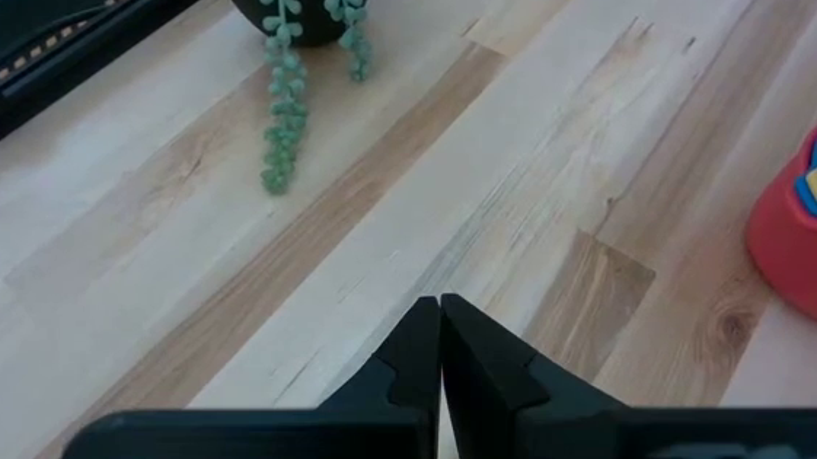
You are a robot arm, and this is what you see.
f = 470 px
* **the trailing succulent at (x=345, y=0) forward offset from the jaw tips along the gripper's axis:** 19.2 cm
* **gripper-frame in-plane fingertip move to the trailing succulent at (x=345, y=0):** Left: 3.7 cm, up: 8.8 cm
